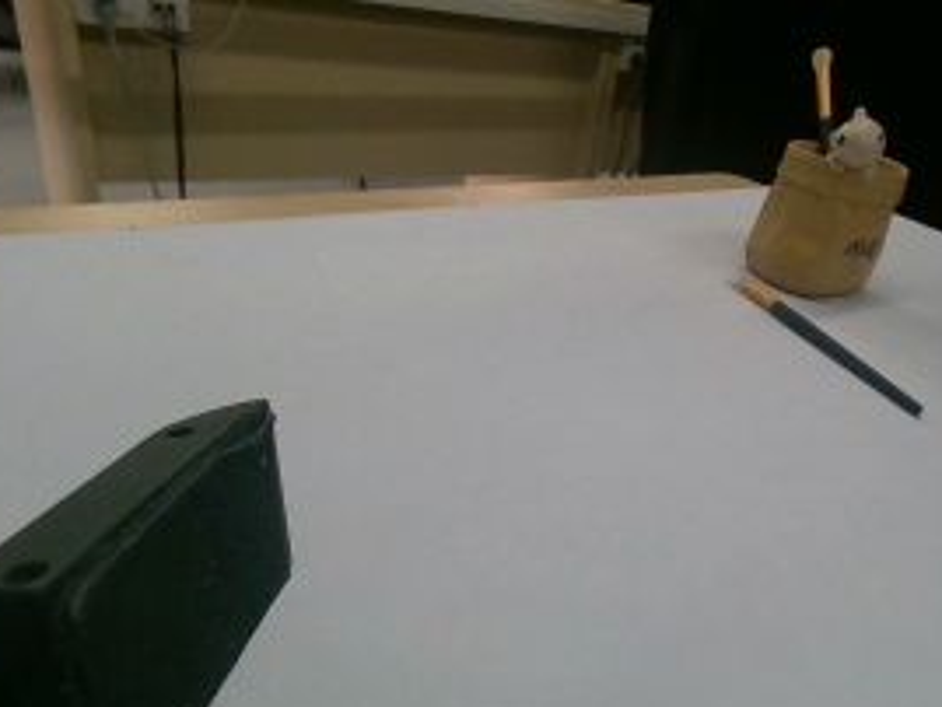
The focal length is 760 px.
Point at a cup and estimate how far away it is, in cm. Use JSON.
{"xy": [817, 236], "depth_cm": 43.3}
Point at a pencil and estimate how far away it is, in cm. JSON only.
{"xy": [751, 288], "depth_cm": 43.2}
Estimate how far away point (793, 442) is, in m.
0.304
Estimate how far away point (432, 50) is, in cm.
161.0
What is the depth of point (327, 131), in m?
1.585
